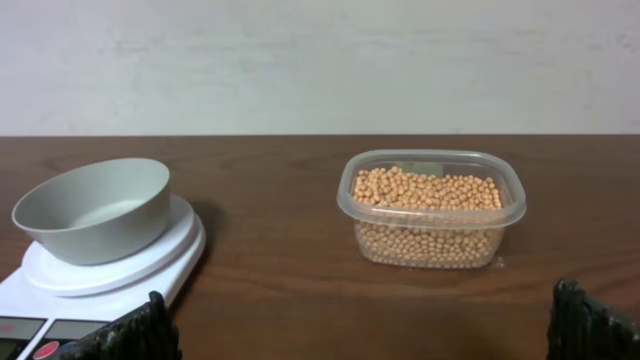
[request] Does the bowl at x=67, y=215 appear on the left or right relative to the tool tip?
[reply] Left.
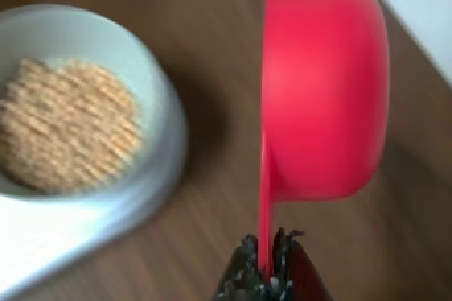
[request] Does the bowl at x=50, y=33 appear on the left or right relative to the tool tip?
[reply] Left.
